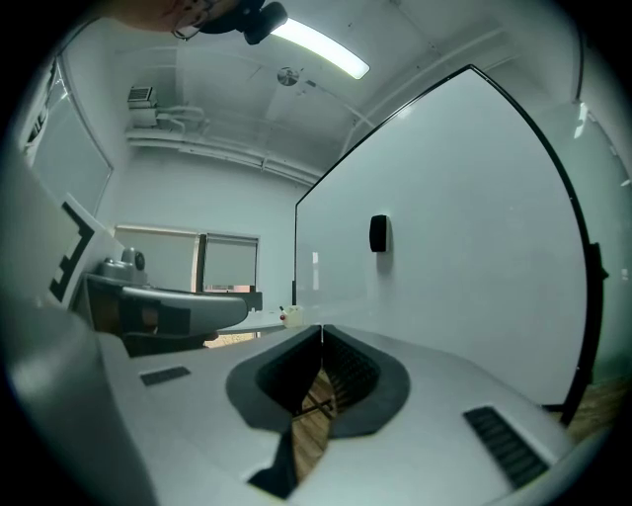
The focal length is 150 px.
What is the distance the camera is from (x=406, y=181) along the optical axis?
360mm

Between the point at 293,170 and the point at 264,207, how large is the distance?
0.704 meters

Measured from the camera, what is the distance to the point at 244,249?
1.883 meters

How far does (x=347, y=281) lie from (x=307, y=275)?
12.03 inches

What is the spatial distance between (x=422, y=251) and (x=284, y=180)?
2.414m

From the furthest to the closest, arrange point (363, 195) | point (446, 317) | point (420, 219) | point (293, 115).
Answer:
1. point (293, 115)
2. point (363, 195)
3. point (420, 219)
4. point (446, 317)

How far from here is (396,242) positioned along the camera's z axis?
0.382 metres

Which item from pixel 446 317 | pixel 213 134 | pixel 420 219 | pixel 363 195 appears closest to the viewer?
pixel 446 317

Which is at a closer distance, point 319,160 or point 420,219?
point 420,219

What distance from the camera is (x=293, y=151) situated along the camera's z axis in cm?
223.0

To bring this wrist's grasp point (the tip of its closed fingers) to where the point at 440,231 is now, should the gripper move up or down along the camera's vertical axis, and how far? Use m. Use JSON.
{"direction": "up", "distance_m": 0.098}

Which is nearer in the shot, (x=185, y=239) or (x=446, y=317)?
(x=446, y=317)

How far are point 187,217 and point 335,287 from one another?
1997 mm

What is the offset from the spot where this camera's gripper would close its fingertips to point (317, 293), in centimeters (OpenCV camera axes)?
(0.2, 14.4, 59.1)

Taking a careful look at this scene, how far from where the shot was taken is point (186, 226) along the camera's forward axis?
1467 millimetres

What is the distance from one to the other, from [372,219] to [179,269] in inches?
82.53

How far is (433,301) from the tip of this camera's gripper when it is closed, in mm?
328

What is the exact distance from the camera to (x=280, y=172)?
2.000m

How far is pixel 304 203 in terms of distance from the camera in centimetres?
90.5

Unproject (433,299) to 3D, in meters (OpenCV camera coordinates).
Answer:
(0.262, 0.111, 0.285)

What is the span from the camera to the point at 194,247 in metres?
1.529

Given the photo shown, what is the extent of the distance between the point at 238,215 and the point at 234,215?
0.173 feet

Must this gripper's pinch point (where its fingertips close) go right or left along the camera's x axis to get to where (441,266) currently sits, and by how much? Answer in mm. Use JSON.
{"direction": "right", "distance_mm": 281}

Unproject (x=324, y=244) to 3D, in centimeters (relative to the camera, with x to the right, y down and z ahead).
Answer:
(2.7, -3.3, 68.1)

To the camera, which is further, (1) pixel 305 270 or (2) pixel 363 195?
(1) pixel 305 270

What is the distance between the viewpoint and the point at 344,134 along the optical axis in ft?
6.775

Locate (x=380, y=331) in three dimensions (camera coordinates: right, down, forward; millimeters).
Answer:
(183, 236, 393)
